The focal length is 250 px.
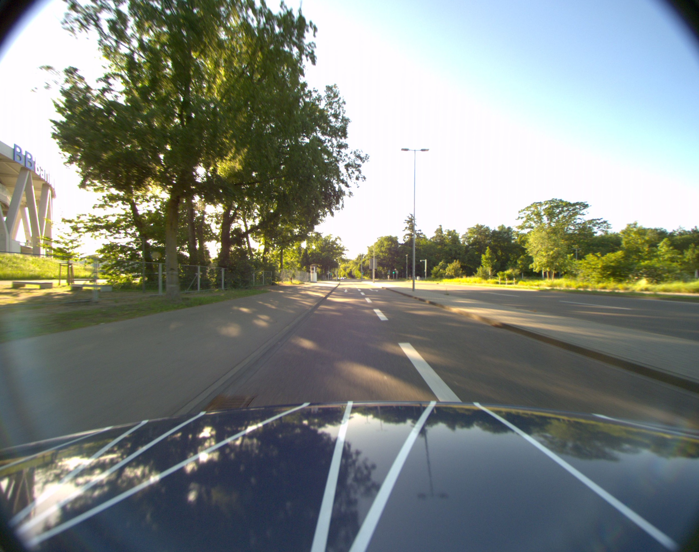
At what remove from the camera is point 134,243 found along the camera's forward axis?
19.7 metres

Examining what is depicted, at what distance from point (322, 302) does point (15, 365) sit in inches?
487

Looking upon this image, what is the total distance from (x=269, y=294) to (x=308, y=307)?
8.01 meters

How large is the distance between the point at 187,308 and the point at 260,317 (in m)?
3.83

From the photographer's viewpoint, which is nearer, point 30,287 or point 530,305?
point 530,305

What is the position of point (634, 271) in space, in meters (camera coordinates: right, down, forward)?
(22.97, -0.58, 19.86)

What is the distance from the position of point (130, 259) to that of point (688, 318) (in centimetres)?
3164

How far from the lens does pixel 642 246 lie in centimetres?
2079

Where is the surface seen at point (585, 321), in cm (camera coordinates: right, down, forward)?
(745, 135, 778)

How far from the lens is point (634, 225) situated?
2178cm

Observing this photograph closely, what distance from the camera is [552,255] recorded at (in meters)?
26.9

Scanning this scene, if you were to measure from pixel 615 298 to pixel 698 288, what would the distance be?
7702 millimetres

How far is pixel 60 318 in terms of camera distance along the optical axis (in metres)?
7.30

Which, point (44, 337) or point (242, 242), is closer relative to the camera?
point (44, 337)

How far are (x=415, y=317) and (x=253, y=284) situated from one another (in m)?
22.9

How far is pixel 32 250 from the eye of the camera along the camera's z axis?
52261 mm

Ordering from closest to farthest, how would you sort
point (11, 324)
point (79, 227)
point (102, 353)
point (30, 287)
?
point (102, 353), point (11, 324), point (30, 287), point (79, 227)

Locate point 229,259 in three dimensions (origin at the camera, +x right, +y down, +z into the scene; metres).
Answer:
(-11.06, -1.76, 22.38)

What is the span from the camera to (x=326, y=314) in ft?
36.9

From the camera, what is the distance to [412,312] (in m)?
10.6

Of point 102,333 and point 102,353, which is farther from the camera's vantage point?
point 102,333

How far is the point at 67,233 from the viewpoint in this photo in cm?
2071

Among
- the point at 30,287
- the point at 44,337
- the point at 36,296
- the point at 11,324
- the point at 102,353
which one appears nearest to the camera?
the point at 102,353
